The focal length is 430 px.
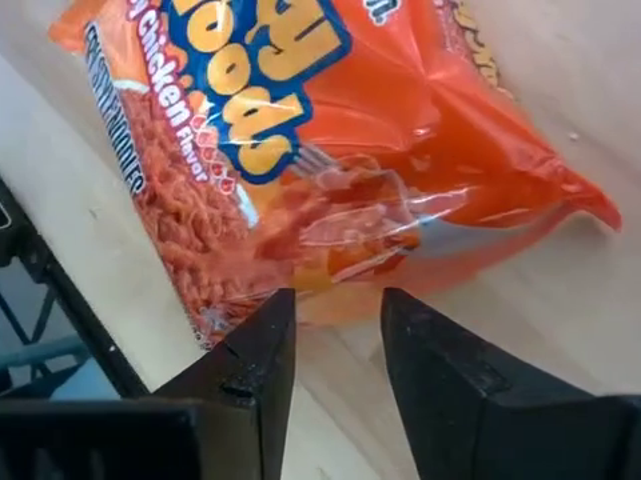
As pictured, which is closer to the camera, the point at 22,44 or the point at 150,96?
the point at 150,96

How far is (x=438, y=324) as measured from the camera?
0.277 ft

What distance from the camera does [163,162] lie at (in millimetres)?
125

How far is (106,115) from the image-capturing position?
138 millimetres

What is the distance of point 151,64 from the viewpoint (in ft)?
0.411

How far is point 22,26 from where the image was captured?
238 mm

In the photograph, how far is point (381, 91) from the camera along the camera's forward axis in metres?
0.098

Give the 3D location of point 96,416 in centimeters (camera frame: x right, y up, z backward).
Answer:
(-1.9, -1.5, -3.6)

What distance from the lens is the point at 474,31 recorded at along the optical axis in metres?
0.114

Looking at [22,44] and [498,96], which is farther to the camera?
[22,44]

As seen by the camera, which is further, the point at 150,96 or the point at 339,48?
the point at 150,96

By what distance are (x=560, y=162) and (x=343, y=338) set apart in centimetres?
8.5

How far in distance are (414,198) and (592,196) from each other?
3.7 centimetres

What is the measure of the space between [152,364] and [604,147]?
0.637 ft

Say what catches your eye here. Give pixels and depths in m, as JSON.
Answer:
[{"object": "packet", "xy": [330, 220], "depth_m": 0.108}]

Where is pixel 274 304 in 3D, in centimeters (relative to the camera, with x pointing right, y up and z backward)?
(-1.0, -1.4, -9.6)

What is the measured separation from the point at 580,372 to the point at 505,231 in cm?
4.5

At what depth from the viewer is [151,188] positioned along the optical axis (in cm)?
12.8
